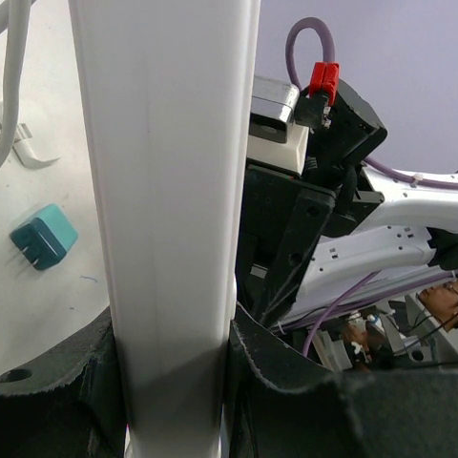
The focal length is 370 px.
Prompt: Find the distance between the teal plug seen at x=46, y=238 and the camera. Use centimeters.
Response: 30.2 centimeters from the camera.

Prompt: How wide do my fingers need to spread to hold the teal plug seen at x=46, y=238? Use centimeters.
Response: Maybe 4.7 centimeters.

